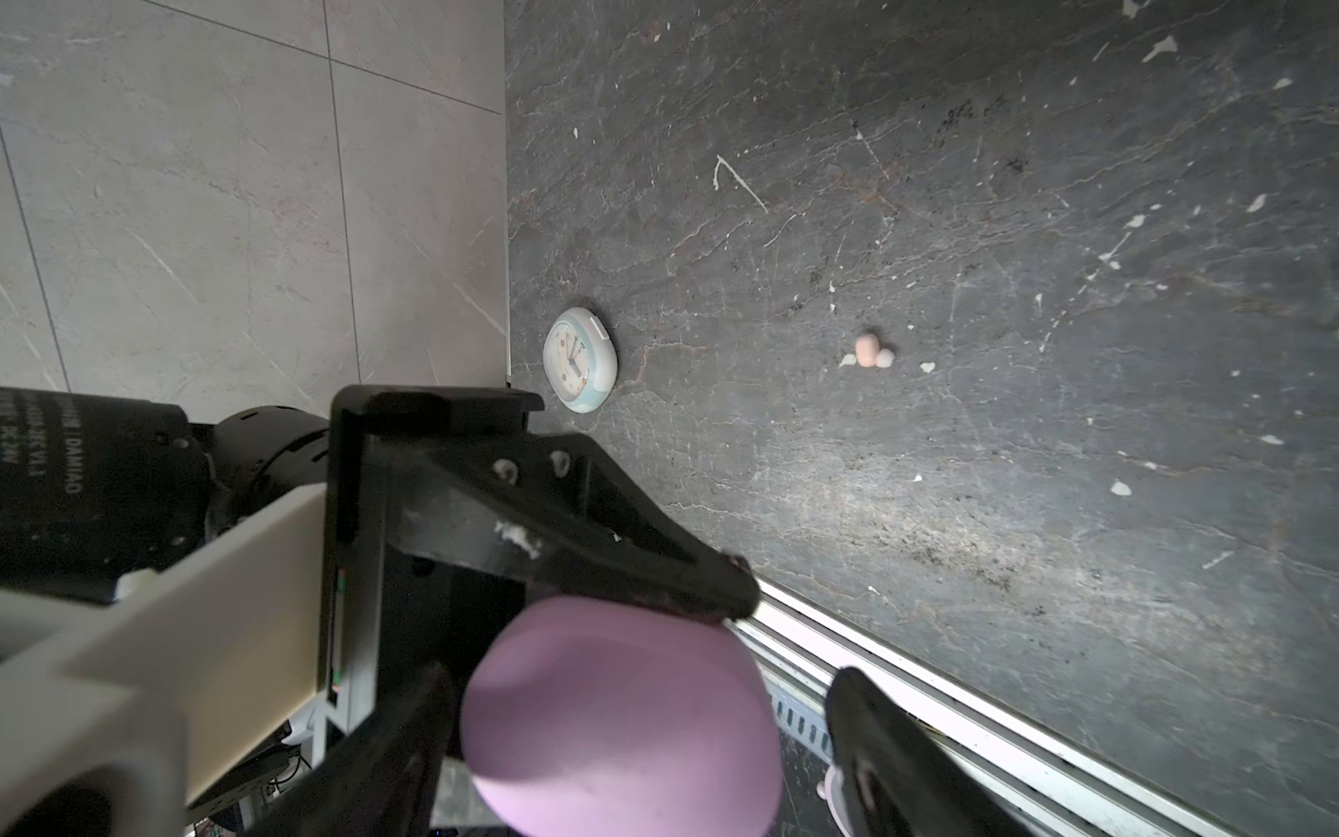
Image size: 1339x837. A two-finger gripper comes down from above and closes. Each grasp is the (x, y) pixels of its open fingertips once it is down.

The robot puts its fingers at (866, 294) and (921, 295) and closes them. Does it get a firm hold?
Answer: No

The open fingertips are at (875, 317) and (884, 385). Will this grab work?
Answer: Yes

